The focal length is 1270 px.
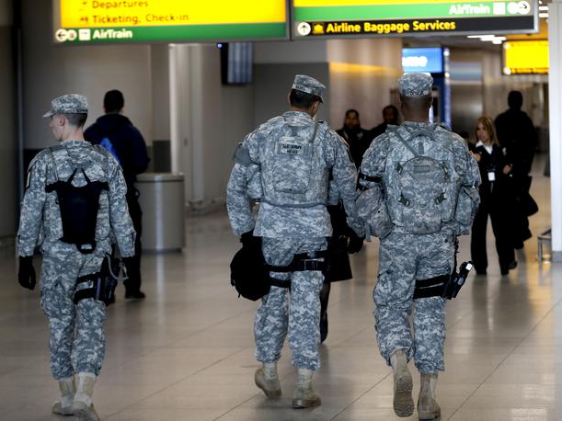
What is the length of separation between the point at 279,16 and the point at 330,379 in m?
4.93

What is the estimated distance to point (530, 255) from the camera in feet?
45.2

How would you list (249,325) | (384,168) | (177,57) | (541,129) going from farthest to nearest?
(541,129), (177,57), (249,325), (384,168)

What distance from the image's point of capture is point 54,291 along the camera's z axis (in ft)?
20.9

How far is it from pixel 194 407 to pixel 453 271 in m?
1.52

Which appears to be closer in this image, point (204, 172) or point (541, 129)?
point (204, 172)

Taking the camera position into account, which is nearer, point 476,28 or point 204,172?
point 476,28

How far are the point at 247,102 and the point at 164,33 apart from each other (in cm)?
1198

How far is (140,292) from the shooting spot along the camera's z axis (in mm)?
11005

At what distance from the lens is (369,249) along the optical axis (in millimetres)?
15074

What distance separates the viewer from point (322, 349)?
27.0ft

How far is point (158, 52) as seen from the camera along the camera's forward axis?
20.1 m

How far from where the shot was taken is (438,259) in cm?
631

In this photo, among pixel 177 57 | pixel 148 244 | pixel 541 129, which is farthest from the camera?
pixel 541 129

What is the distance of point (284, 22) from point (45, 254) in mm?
5379

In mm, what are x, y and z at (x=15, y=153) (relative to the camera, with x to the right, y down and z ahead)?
(-3331, -720, 15865)

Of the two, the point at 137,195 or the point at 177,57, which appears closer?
the point at 137,195

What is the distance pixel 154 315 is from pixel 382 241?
3906mm

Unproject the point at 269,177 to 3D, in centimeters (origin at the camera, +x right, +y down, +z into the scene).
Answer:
(-6, -17, 671)

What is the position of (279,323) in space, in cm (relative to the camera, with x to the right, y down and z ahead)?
(-1, 60, 679)

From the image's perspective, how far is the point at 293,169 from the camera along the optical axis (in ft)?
21.8

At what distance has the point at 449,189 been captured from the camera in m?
6.23

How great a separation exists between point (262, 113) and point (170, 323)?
14521mm
